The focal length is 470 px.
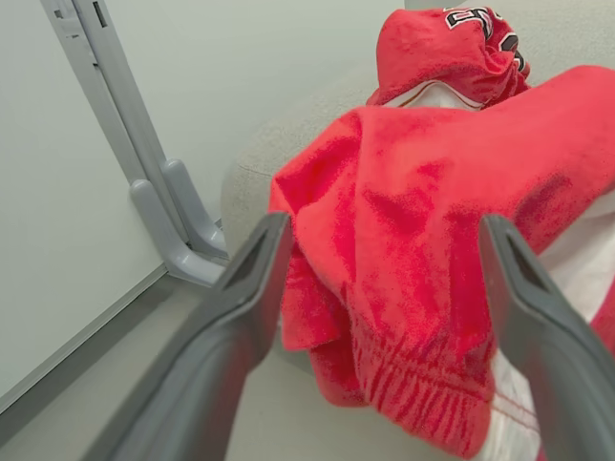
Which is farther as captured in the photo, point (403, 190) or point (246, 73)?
point (246, 73)

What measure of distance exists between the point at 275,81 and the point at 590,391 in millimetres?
985

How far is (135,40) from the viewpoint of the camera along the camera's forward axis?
72.5 centimetres

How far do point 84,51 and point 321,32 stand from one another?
0.562 meters

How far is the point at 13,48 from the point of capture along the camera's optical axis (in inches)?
23.81

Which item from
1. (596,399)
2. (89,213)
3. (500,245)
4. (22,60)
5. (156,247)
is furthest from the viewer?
(156,247)

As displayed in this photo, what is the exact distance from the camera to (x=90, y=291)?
76.0 cm

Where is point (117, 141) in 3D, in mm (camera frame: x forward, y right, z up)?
(743, -283, 135)

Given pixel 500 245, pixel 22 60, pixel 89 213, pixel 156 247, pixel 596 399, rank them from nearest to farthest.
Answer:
pixel 596 399 → pixel 500 245 → pixel 22 60 → pixel 89 213 → pixel 156 247

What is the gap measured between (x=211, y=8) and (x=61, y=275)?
19.52 inches

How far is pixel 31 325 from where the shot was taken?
0.699 m

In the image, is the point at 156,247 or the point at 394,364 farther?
the point at 156,247

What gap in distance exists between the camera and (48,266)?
70.1 cm

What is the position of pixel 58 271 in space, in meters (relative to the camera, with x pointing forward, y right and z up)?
(0.713, -0.349, -0.057)

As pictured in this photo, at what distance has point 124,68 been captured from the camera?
0.721 metres

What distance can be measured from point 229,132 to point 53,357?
0.467 m

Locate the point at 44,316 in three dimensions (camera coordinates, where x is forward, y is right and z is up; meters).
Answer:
(0.711, -0.366, -0.120)

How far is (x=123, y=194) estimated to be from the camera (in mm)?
768

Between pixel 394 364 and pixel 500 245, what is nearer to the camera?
pixel 500 245

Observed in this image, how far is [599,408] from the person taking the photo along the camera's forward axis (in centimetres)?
5.9

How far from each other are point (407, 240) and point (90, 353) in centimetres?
81.8

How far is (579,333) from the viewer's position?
70 mm

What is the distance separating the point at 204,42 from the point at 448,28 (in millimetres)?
539
